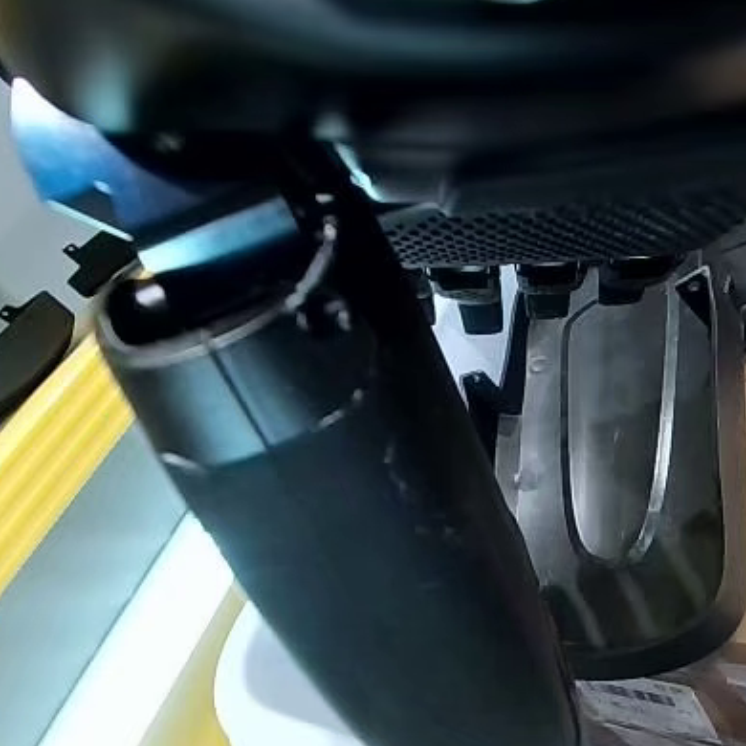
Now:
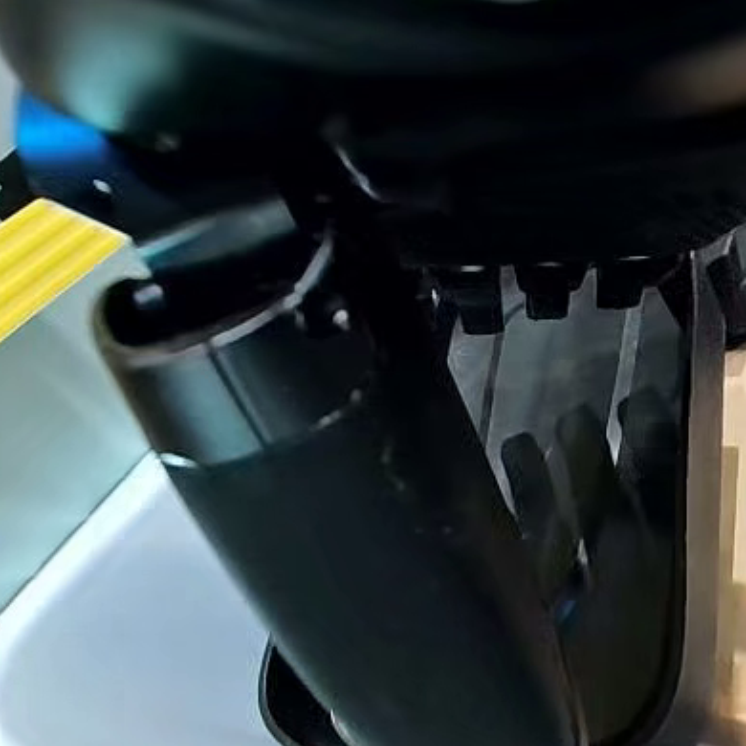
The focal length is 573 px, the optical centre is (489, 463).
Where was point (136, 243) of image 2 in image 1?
on the gripper
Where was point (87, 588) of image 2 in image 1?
hidden
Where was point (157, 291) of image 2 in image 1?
on the gripper
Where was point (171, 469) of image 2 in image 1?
on the gripper
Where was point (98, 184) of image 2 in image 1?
on the gripper
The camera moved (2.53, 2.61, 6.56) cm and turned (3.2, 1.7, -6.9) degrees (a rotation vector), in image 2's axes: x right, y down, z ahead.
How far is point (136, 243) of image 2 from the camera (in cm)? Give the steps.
Same point in image 1: it moves with the camera, so can't triangulate
Depth ≈ 5.0 cm
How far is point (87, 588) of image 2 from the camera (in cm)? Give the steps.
Same point in image 1: hidden, so can't triangulate
Depth ≈ 19.2 cm
